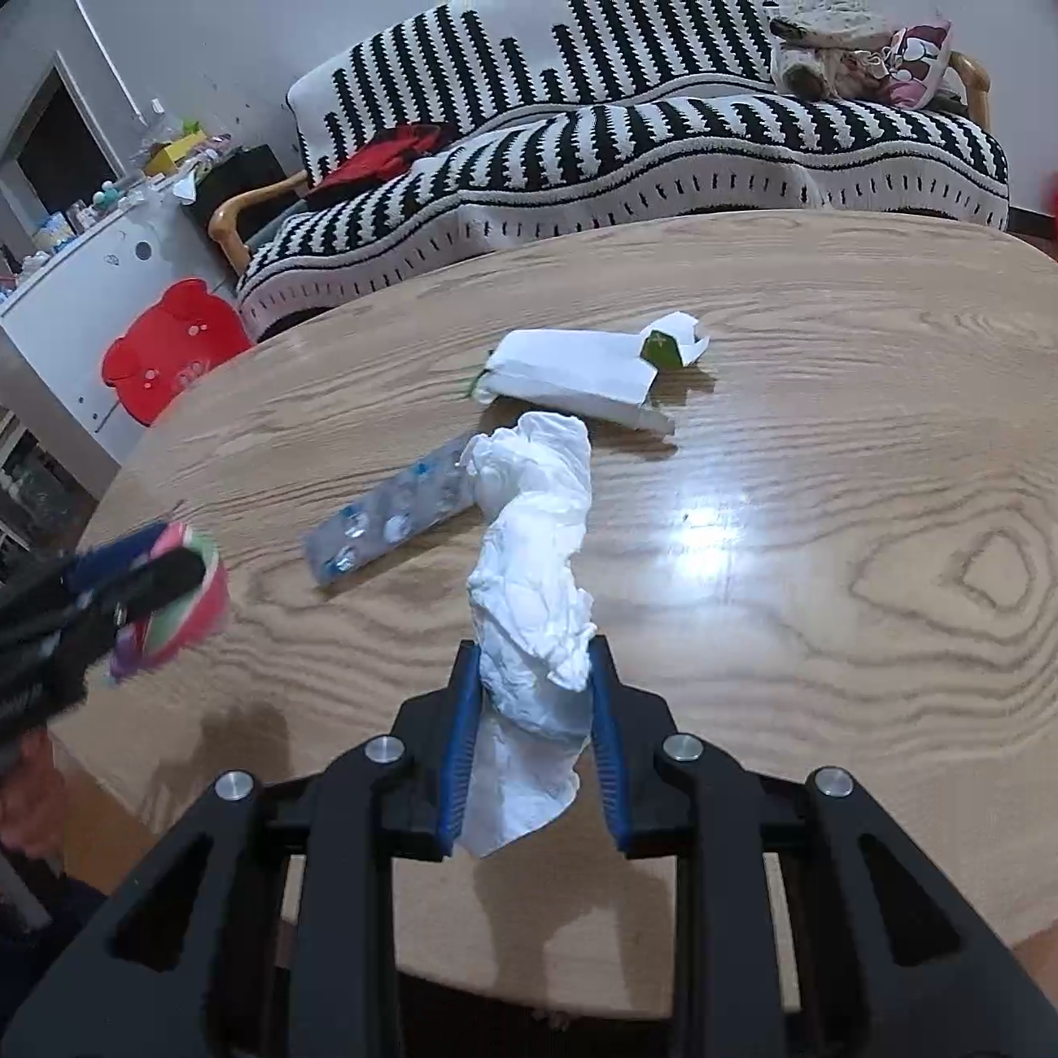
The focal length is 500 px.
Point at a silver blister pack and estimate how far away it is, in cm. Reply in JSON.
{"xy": [395, 521], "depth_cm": 23.7}
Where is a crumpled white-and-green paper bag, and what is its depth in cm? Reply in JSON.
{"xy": [581, 377], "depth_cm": 23.9}
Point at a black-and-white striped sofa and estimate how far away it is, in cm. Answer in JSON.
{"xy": [614, 129], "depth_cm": 62.1}
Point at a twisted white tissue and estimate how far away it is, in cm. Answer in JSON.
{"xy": [531, 592], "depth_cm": 11.3}
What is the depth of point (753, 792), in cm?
6.3
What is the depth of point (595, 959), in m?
0.117
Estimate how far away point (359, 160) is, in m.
0.917
